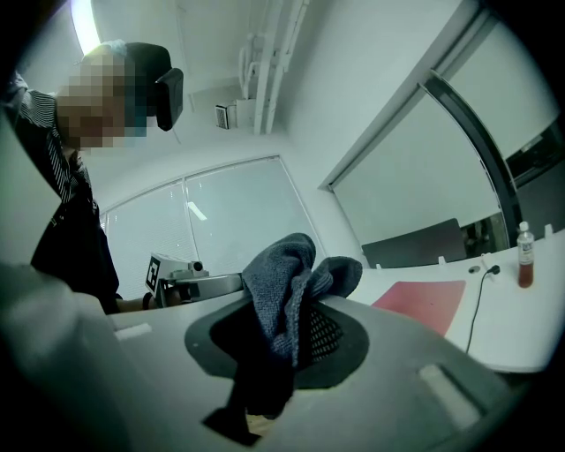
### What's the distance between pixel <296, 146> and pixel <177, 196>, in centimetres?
roughly 153.5 centimetres

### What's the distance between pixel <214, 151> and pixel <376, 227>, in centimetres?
roughly 194.0 centimetres

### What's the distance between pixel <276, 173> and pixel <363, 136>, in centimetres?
roughly 95.8 centimetres

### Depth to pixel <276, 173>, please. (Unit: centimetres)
roughly 148.4 centimetres

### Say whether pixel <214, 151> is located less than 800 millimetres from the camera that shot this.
no

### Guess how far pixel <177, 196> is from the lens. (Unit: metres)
roughly 1.203 metres

